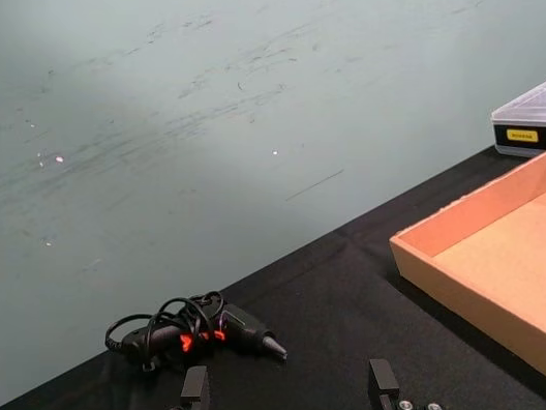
Find the real distance, not the image one, between the spot at pixel 352,295 and the spot at pixel 401,171. Answer in inches. Leave out the unit. -> 20.1
I'm checking: the spot at pixel 13,19 further than 9.4 inches from the camera? -> yes
I want the depth gap: how far behind the spot at pixel 118,187 is the spot at pixel 401,171 in inches? Leave out the unit. -> 6.1
47 inches: is the spot at pixel 336,150 farther than that from the camera? -> no
